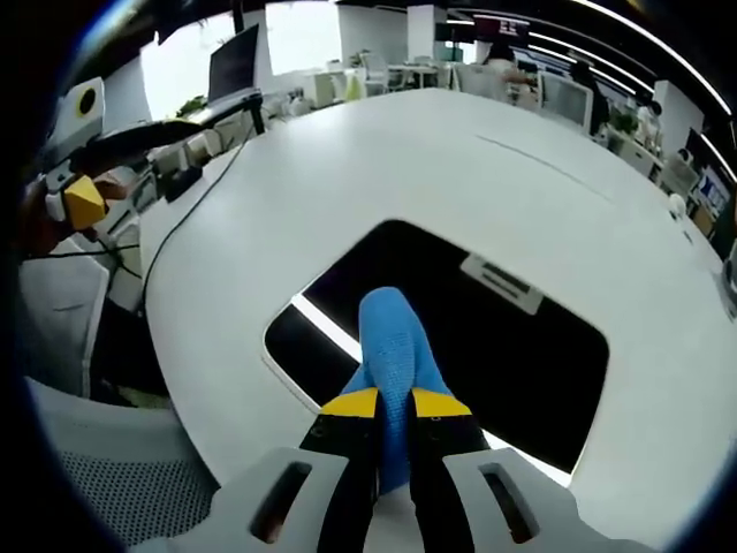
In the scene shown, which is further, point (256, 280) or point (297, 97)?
point (297, 97)

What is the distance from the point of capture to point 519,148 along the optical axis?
361mm

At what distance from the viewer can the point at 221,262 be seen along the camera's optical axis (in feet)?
0.675

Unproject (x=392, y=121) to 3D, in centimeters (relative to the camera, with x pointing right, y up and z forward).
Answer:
(1.7, 34.1, 43.5)

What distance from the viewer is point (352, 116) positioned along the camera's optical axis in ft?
1.554

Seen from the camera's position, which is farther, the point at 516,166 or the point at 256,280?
the point at 516,166

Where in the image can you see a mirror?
(507, 357)

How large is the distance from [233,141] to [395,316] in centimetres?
109.8

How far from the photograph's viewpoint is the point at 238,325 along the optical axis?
163 millimetres

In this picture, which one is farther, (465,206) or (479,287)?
(465,206)

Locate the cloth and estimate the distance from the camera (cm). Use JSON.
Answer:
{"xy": [395, 346], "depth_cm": 12.2}

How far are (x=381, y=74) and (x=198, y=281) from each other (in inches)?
142.96

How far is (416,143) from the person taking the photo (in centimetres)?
34.7

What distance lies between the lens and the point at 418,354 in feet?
0.416

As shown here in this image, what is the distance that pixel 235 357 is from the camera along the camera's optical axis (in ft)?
0.482

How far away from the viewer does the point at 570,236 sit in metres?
0.211

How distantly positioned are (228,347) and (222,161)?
45.1 centimetres

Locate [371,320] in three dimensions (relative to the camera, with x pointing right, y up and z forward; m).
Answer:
(-0.007, -0.022, 0.136)

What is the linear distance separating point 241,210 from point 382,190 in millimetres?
179
